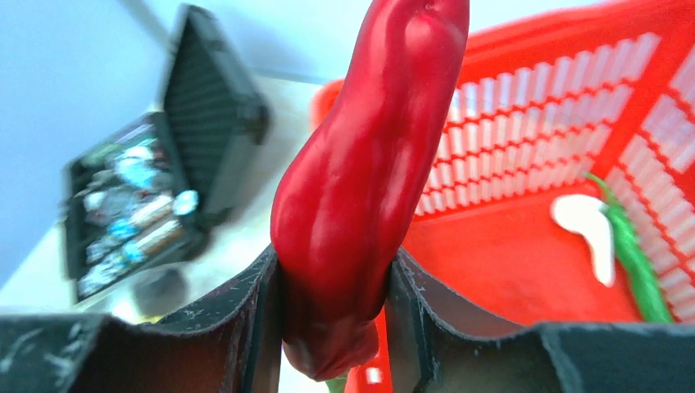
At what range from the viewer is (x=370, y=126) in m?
0.096

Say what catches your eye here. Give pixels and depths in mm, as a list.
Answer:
- basket [574,115]: 345 mm
- pepper [360,163]: 97 mm

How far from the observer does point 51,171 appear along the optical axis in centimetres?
70.7

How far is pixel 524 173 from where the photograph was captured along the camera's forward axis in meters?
0.417

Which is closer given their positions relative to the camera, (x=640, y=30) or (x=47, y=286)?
(x=640, y=30)

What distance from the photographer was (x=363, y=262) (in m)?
0.109

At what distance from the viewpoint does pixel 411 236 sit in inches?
18.67

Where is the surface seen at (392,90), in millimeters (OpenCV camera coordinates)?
(12, -29, 96)

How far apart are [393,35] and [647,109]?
352mm

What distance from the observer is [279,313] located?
0.076 metres

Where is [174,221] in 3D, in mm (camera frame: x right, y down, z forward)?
(-255, 33, 520)

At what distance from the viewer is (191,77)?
0.610 metres

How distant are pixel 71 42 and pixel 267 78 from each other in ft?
1.232

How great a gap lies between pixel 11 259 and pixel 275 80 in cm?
61.1

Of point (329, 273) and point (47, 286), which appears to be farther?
point (47, 286)

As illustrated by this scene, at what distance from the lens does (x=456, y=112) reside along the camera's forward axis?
33.6cm

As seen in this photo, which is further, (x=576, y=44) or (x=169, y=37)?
(x=169, y=37)

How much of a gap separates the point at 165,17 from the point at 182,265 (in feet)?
1.865
